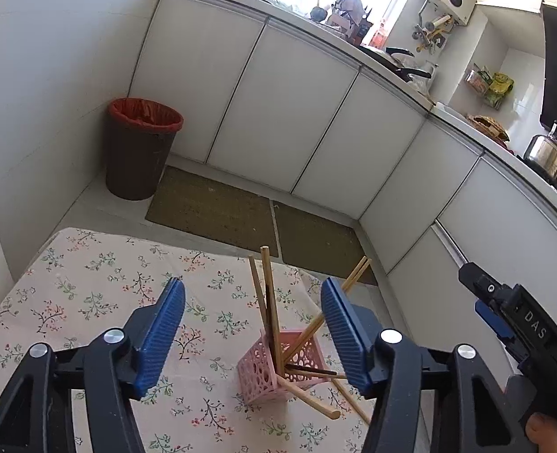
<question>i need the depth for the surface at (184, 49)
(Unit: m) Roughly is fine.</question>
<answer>0.79</answer>
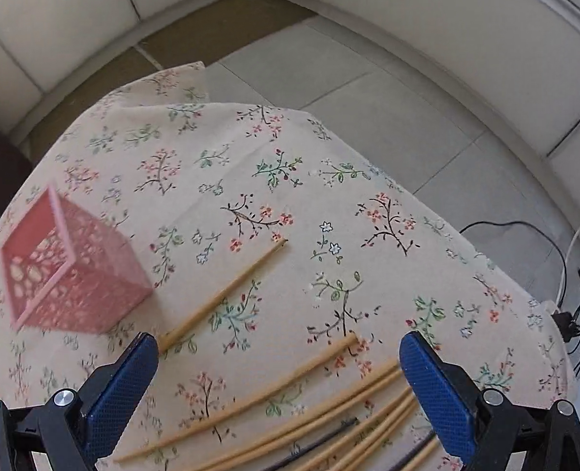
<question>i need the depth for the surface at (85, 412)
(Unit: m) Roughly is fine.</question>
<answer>0.06</answer>
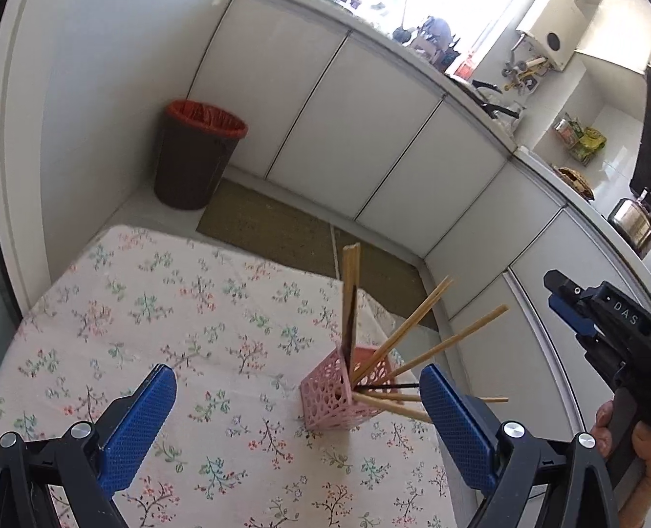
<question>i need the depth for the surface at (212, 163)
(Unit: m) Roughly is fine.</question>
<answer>0.80</answer>
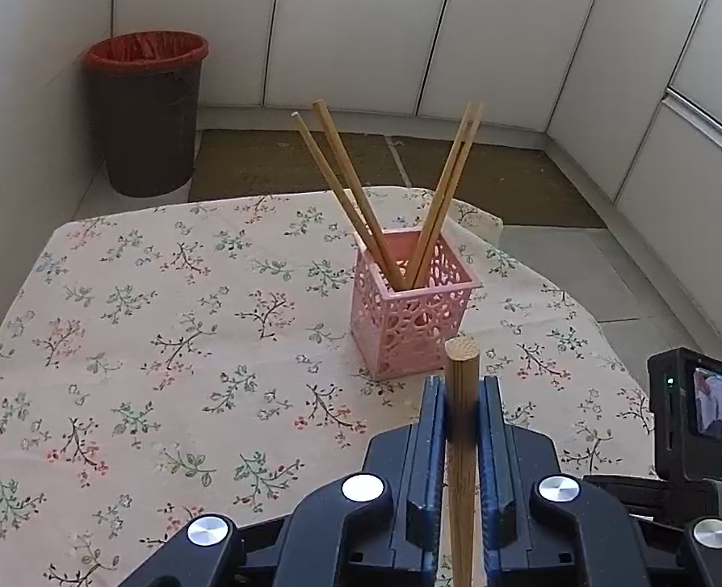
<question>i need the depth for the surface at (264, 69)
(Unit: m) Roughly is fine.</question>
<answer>1.11</answer>
